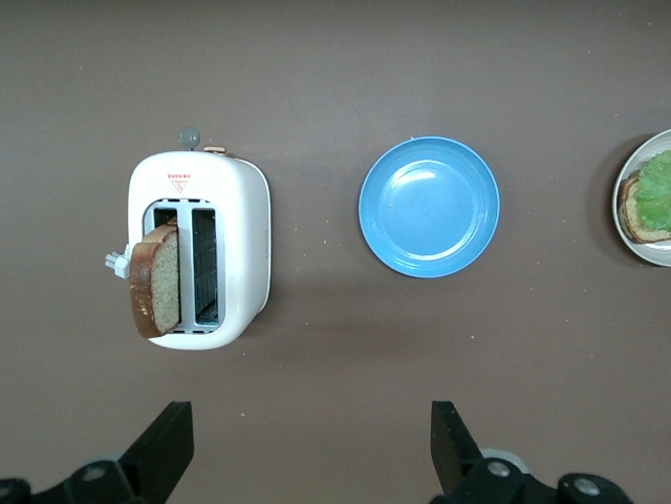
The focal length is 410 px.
camera to the point at <364, 204> distance pls
In centimeters, please. Leave out the unit. Answer: 57.6
How long would a straight line from the point at <461, 364> to the point at <364, 204> be? In centimeters, please. Leave out the unit. Answer: 29.3
How far does the point at <554, 36> lie from the point of view of this shot? In centimeters, please. Leave out the unit. Answer: 56.1
Along the viewing direction, how far away is the point at <377, 85>? In centimeters, please. Leave out the unit. Answer: 57.0
What's the z-distance of the point at <62, 321> from the camera? In centimeters, please. Leave out the unit. Answer: 61.9
Check whether the distance from the camera to the point at <461, 364> is below 100cm. Answer: yes
how far is it the point at <62, 321> to the point at <542, 50>
In centimeters, please. Leave out the unit. Answer: 81.2
Guess how far the point at <66, 245> is from the lens. In centimeters, please. Leave out the unit. Answer: 60.2
